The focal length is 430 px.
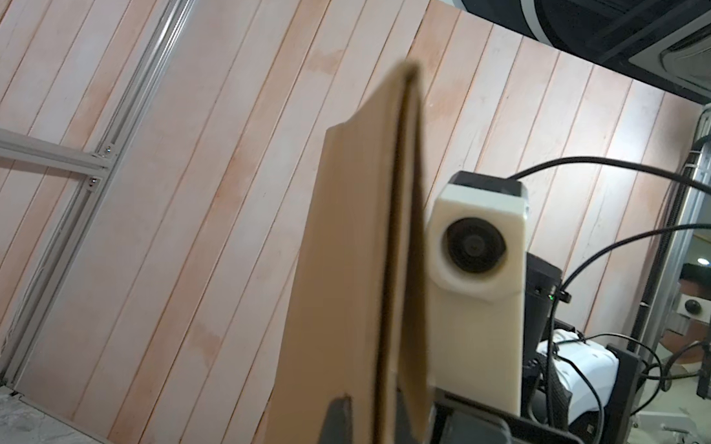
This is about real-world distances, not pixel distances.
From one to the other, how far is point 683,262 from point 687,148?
20.3cm

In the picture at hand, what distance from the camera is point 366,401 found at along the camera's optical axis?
74 mm

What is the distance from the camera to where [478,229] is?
15.4cm

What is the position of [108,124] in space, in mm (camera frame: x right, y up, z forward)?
(-457, 171, 783)

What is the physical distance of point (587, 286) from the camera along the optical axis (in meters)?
0.834

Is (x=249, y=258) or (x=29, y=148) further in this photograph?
(x=249, y=258)

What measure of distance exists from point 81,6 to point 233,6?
283 mm

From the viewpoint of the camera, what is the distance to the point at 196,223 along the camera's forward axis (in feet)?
2.686

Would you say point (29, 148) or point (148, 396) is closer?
point (29, 148)

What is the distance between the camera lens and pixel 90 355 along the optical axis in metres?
0.801

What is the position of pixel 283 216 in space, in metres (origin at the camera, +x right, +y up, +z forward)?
(-0.138, 0.014, 0.828)

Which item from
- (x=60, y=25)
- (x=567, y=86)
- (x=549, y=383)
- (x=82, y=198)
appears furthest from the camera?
(x=567, y=86)

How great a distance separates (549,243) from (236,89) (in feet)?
2.180

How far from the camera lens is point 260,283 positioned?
824mm

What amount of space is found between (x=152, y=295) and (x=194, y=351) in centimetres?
12.3

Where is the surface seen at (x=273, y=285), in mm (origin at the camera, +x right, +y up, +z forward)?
(-153, -107, 825)

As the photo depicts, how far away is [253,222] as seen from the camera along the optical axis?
825 millimetres

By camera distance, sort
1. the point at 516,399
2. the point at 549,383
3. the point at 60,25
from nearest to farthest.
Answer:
the point at 516,399, the point at 549,383, the point at 60,25

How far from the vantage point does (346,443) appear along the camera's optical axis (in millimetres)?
81

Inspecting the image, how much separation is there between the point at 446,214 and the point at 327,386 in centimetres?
7.5

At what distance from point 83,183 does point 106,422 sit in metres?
0.395

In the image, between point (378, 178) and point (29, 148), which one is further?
point (29, 148)

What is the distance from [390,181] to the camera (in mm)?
78
